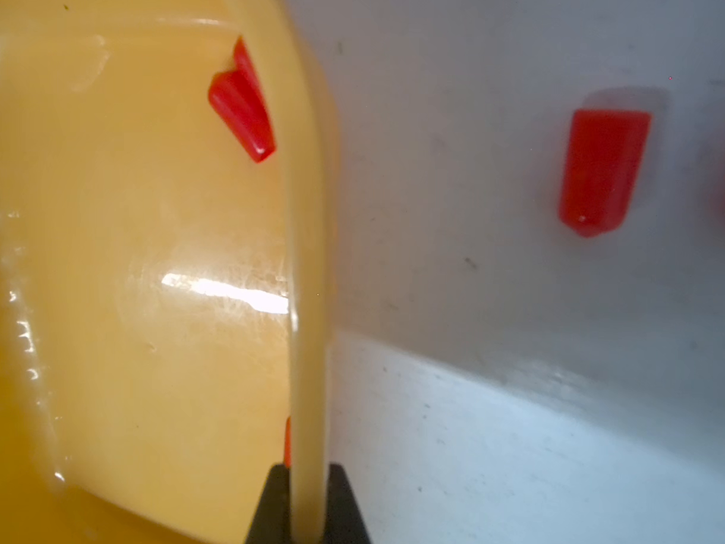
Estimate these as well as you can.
<question>Find the depth of point <338, 481>.</question>
<answer>About 87 mm.</answer>
<question>What's the depth to point <454, 214>?</question>
<answer>Estimated at 106 mm.</answer>
<question>In this picture, how far from the camera is point <200, 441>?</question>
<answer>It's 145 mm away.</answer>
<question>How much is the distance from point <532, 388> to point <200, 441>?</question>
<answer>Straight line: 114 mm.</answer>
<question>If I'm looking through this camera, how far away is point <532, 388>?</question>
<answer>Somewhere near 118 mm.</answer>
